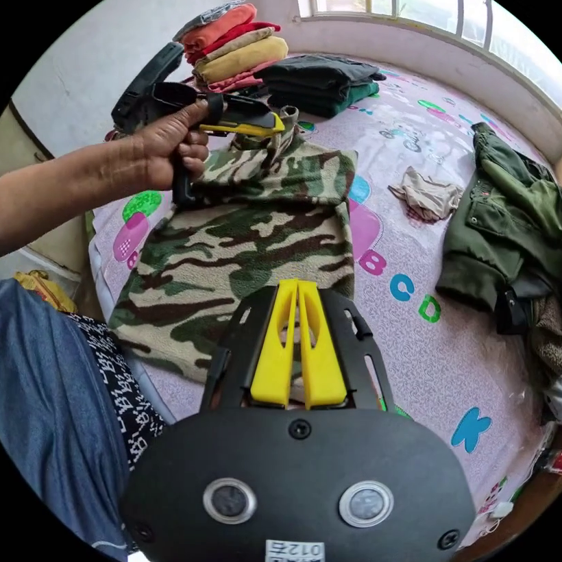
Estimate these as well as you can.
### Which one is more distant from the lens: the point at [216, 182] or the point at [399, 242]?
the point at [216, 182]

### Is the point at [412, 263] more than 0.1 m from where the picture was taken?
yes

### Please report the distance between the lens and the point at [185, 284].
0.356 m

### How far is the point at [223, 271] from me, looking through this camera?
0.357 m

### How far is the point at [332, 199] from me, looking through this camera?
0.340 m

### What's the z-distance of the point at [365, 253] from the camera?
0.332 m

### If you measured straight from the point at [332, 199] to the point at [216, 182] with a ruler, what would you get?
0.278 m

